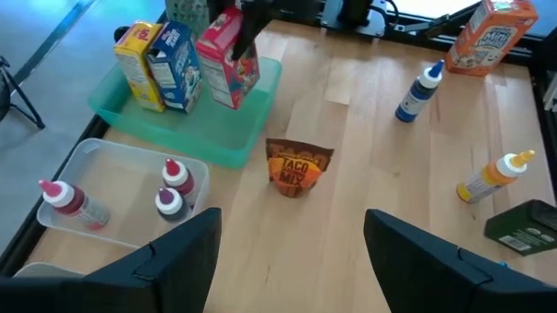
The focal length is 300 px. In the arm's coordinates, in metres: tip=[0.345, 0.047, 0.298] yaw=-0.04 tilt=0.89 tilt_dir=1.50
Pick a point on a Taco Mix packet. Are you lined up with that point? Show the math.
Taco Mix packet: pixel (296, 170)
Going straight down, the gripper lands at: (265, 309)
Offset right in the picture ≈ 0.038 m
Offset up in the picture ≈ 0.157 m
Picture right, in the arm's axes = (cos(yaw), sin(yaw)) = (cos(-0.04), sin(-0.04)) = (0.999, -0.040)
Picture up, in the arm's axes = (-sin(yaw), cos(yaw)) = (0.040, 0.999)
Move = offset right · picture right + offset up · picture up = 0.038 · (0.999, -0.040) + 0.157 · (0.040, 0.999) = (0.044, 0.155) m
Target = tip + move = (0.345, 0.047) + (0.044, 0.155) = (0.389, 0.202) m
Distance to move = √(0.044² + 0.155²) = 0.161 m
Lined up (within 0.02 m)? 0.161 ≥ 0.02, so no
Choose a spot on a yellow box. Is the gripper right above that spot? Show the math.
Yellow box: pixel (136, 54)
Going straight down, the gripper lands at: (265, 309)
Offset right in the picture ≈ -0.179 m
Offset up in the picture ≈ 0.302 m
Picture right, in the arm's axes = (cos(yaw), sin(yaw)) = (cos(-0.04), sin(-0.04)) = (0.999, -0.040)
Picture up, in the arm's axes = (-sin(yaw), cos(yaw)) = (0.040, 0.999)
Move = offset right · picture right + offset up · picture up = -0.179 · (0.999, -0.040) + 0.302 · (0.040, 0.999) = (-0.167, 0.309) m
Target = tip + move = (0.345, 0.047) + (-0.167, 0.309) = (0.178, 0.356) m
Distance to move = √((-0.167)² + 0.309²) = 0.351 m
Lined up (within 0.02 m)? 0.351 ≥ 0.02, so no
